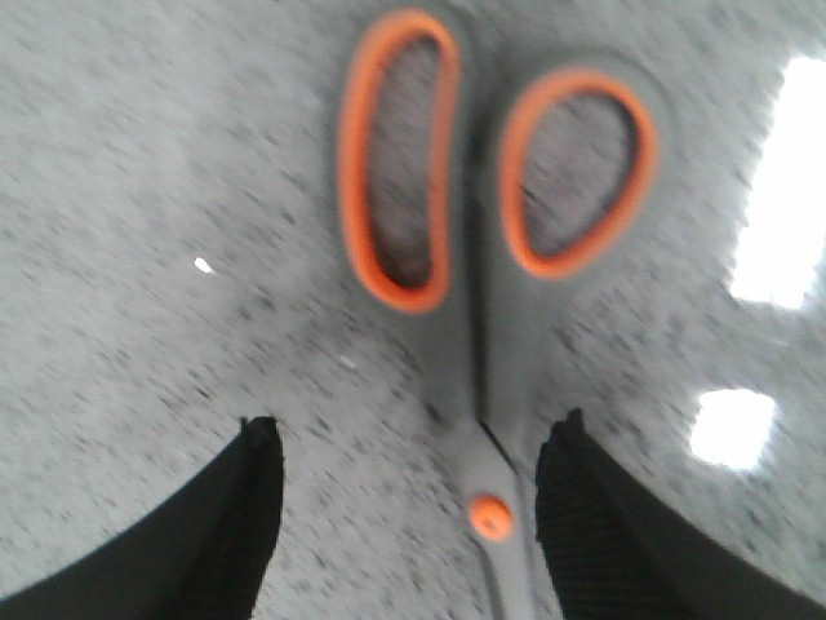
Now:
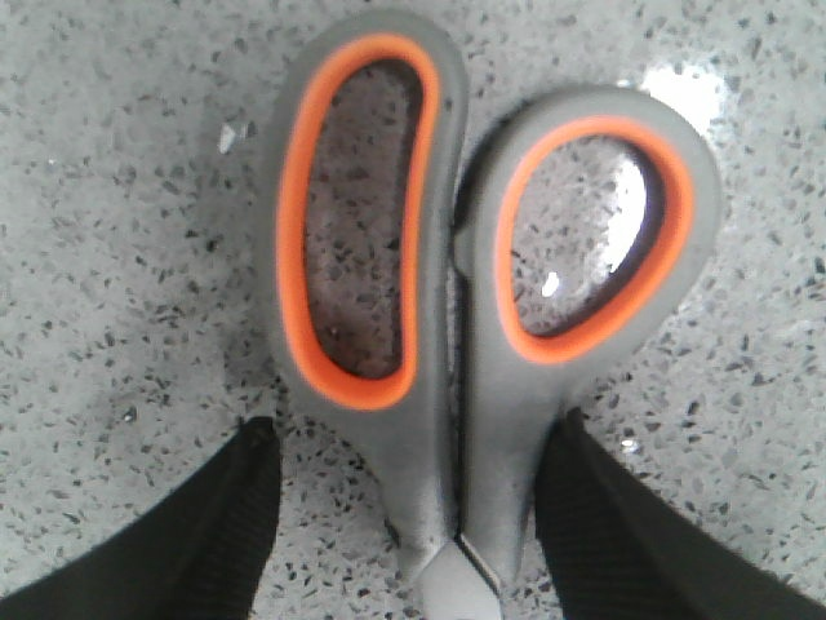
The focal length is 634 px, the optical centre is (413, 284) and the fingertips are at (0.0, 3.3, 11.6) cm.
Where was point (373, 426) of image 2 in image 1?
[415, 328]
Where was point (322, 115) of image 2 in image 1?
[376, 80]
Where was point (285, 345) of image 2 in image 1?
[350, 261]
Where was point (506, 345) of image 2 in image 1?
[517, 263]
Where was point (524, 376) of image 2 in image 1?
[531, 290]
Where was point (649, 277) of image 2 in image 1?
[624, 205]
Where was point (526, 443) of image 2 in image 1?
[532, 345]
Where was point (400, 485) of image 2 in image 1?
[437, 372]
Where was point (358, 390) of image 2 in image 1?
[404, 299]
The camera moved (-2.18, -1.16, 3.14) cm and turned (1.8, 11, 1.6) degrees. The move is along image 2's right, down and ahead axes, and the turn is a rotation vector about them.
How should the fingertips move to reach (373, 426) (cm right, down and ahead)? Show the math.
Match in image 1: (415, 328)
Lens distortion: small
Corrected for the turn = (415, 328) rotated by (-1.8, -11, -1.6) degrees = (293, 351)
Parallax in x = 293 − 373 = -80 px
Pixels from centre = 293 − 413 = -120 px
Depth = (focal length × move right − pixels from centre × move ahead) ÷ parallax = (634 × (-2.18) − (-120) × 3.14) ÷ (-80) = (-1382.12 − (-376.8)) ÷ (-80) = -1005.32 ÷ (-80) = 12.6 cm
Right of the camera = (x − centre x) × depth ÷ focal length = (373 − 413) × 12.6 ÷ 634 = -0.8 cm
Down from the camera = (y − centre y) × depth ÷ focal length = (426 − 284) × 12.6 ÷ 634 = 2.8 cm
Offset = (right, down, depth) − fingertips = (-0.8, 2.8, 12.6) − (0.0, 3.3, 11.6) = (-0.8, -0.5, 1.0) cm
If I closed now, would that point be between the fingertips? maybe
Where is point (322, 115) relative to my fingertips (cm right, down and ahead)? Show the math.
Match in image 1: (376, 80)
Lens distortion: small
Corrected for the turn = (376, 80) rotated by (-1.8, -11, -1.6) degrees = (246, 99)
Parallax in x = 246 − 322 = -76 px
Pixels from centre = 246 − 413 = -167 px
Depth = (focal length × move right − pixels from centre × move ahead) ÷ parallax = (634 × (-2.18) − (-167) × 3.14) ÷ (-76) = (-1382.12 − (-524.38)) ÷ (-76) = -857.74 ÷ (-76) = 11.3 cm
Right of the camera = (x − centre x) × depth ÷ focal length = (322 − 413) × 11.3 ÷ 634 = -1.6 cm
Down from the camera = (y − centre y) × depth ÷ focal length = (115 − 284) × 11.3 ÷ 634 = -3.0 cm
Offset = (right, down, depth) − fingertips = (-1.6, -3.0, 11.3) − (0.0, 3.3, 11.6) = (-1.6, -6.3, -0.3) cm
If I closed now, would that point be between the fingertips? no
